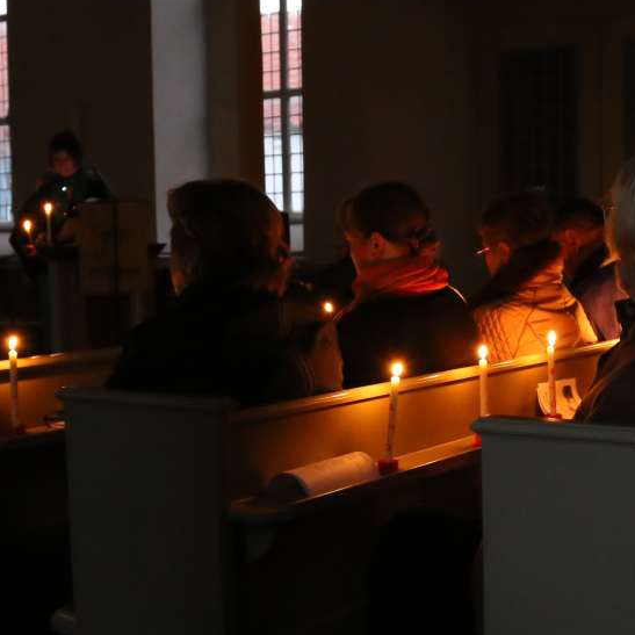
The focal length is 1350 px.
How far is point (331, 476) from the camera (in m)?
2.941
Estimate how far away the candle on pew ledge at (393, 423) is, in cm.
339.5
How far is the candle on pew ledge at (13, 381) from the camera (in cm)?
365.0
